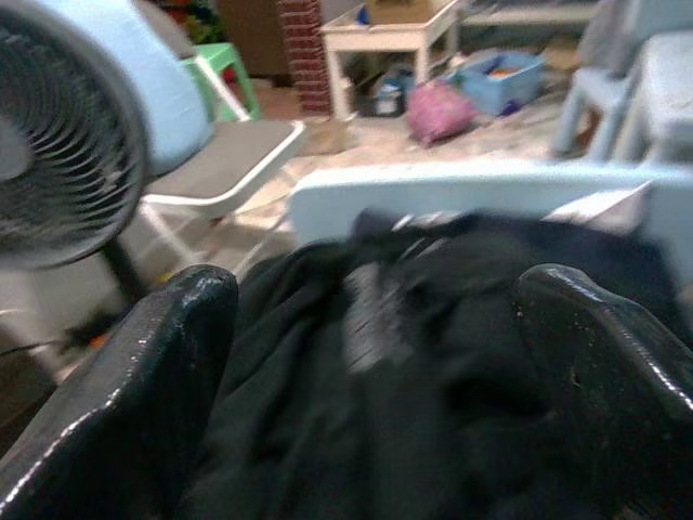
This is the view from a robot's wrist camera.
camera proximity point column 427, row 212 vs the grey blurred strip seen at column 368, row 304: The grey blurred strip seen at column 368, row 304.
measured distance point column 250, row 414 to the grey blurred strip seen at column 368, row 304: 10.0 cm.
point column 650, row 72 behind point column 250, row 414 (depth): 75.0 cm.
measured depth of point column 108, row 189: 51.0 cm.
